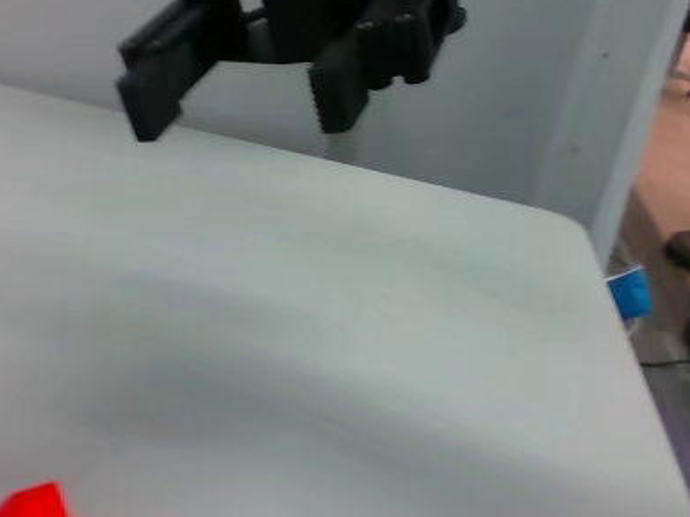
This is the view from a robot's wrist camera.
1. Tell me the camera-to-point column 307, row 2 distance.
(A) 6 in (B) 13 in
B
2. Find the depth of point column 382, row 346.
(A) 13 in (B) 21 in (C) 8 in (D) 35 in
B
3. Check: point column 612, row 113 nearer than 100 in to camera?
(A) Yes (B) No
A
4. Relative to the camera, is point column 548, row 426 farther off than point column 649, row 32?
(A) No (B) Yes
A
